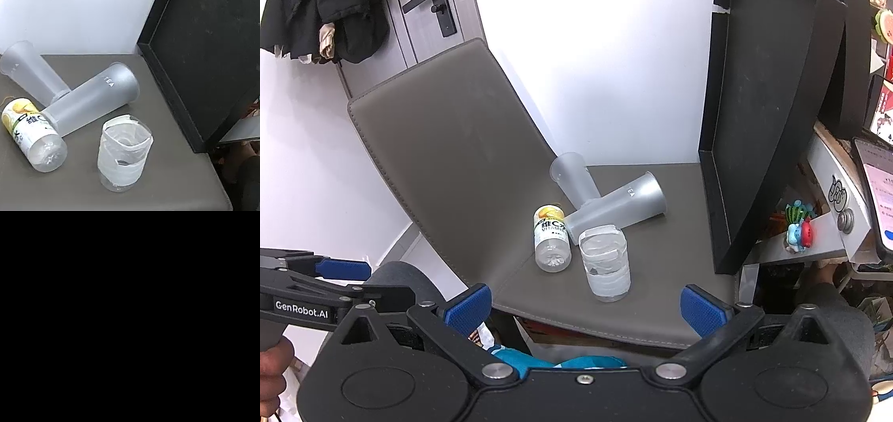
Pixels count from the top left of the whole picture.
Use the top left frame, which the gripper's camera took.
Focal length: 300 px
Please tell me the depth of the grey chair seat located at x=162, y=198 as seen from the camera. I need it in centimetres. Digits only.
46.0
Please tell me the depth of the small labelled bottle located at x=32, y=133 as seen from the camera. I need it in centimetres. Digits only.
43.0
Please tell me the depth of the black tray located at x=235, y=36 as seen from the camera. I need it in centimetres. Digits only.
51.4
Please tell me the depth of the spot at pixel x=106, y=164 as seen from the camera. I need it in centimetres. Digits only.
41.7
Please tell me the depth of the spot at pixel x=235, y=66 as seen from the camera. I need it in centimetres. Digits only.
51.5
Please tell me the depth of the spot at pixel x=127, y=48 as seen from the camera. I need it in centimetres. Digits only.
77.0
